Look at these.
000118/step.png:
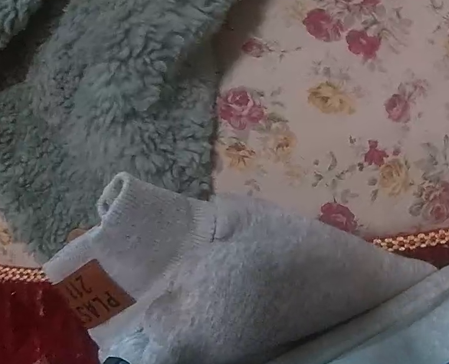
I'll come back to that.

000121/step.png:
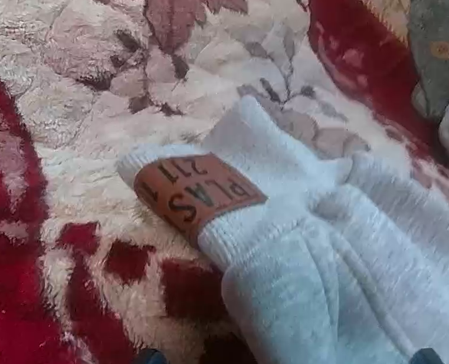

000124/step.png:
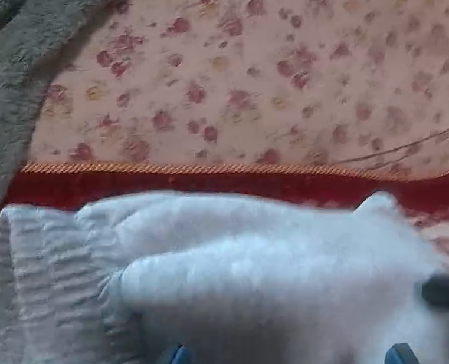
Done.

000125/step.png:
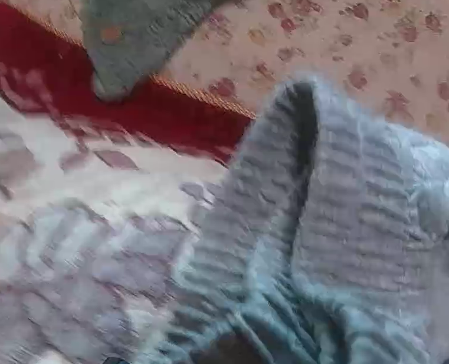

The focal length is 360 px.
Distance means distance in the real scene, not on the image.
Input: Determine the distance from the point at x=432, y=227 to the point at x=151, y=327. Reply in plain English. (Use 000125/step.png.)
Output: That's roughly 0.136m.
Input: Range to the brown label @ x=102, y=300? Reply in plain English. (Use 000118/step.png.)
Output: Somewhere near 0.184m.
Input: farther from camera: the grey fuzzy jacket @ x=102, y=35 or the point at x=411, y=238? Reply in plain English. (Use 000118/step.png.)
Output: The point at x=411, y=238.
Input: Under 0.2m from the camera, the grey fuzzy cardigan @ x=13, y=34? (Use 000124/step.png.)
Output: no
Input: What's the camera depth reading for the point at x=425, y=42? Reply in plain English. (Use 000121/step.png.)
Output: Somewhere near 0.357m.
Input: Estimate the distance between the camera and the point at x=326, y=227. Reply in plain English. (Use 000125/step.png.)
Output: The depth is 0.093m.
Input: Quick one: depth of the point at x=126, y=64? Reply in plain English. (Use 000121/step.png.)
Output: 0.224m, roughly.
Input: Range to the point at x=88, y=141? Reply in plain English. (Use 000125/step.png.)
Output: The camera is 0.347m from the point at x=88, y=141.
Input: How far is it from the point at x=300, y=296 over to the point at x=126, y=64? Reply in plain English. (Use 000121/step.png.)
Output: approx 0.187m
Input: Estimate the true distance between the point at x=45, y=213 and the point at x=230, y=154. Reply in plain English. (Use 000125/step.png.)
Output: About 0.225m, straight-line.
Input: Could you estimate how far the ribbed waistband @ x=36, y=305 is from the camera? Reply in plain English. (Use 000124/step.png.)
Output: I'd estimate 0.117m.
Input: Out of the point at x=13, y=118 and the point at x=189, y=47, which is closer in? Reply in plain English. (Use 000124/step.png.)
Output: Should be the point at x=13, y=118.
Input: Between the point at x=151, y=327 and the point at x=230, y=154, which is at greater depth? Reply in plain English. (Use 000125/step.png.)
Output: The point at x=230, y=154 lies farther out.
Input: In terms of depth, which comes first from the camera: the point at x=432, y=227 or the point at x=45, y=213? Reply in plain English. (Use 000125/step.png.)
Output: Looks like the point at x=432, y=227.
